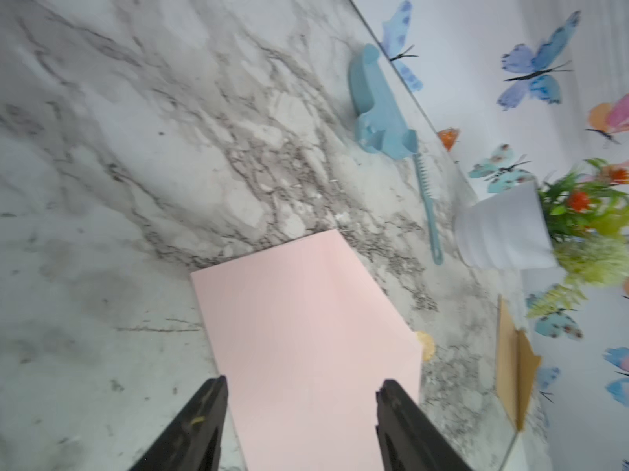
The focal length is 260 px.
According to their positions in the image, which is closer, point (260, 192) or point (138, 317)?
point (138, 317)

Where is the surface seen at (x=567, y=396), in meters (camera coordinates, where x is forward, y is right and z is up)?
(0.695, 0.632, -0.379)

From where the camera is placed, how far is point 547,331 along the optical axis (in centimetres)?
78.1

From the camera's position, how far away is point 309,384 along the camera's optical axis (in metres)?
0.186

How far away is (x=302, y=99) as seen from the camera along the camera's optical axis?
0.826ft

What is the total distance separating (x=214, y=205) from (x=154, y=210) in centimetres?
3.5

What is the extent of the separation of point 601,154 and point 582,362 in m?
0.488

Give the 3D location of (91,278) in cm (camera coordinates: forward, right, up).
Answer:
(11.3, -10.1, -1.8)

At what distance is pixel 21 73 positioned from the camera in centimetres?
11.1

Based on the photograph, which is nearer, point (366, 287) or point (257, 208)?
point (257, 208)

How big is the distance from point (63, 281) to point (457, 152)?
0.675 m

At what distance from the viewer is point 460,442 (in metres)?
0.329

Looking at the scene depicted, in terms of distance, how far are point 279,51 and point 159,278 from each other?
21.6 cm

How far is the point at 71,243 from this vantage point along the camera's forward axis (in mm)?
111

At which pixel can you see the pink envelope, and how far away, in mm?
[306,346], 191 mm

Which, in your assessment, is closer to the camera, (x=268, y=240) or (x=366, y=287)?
(x=268, y=240)

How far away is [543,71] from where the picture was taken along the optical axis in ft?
1.498

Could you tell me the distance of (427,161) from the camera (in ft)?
1.488
